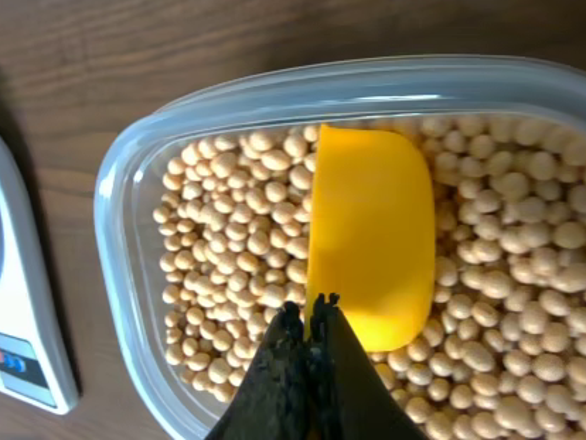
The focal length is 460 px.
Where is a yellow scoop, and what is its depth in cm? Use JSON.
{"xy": [372, 198], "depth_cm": 10.9}
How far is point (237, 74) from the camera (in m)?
0.198
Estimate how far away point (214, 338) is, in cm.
15.5
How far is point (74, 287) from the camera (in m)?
0.295
